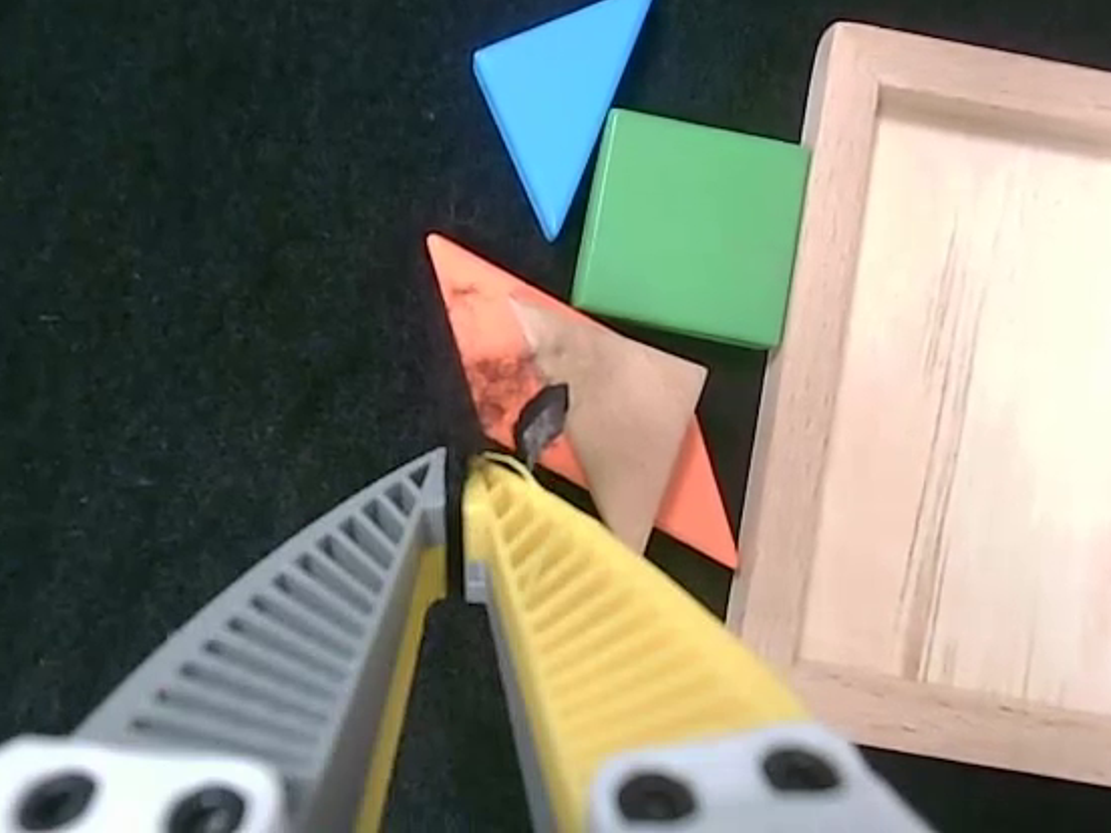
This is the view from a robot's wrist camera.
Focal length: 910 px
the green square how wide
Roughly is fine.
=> about 35 millimeters
